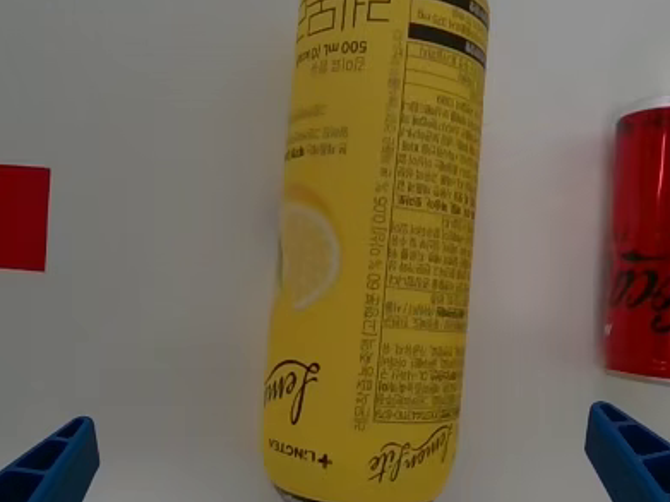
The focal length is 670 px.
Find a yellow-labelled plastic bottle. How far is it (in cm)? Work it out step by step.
Position in the image: (367, 341)
Endpoints: (279, 290), (466, 304)
Span in the image = sqrt((466 - 279)^2 + (304 - 290)^2) = 188 px
True span ≈ 5.7 cm
Distance = focal length * true span / span in the image = 670 * 5.7 / 188 = 20.3 cm
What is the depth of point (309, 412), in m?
0.19
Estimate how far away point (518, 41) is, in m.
0.27
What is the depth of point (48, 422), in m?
0.23
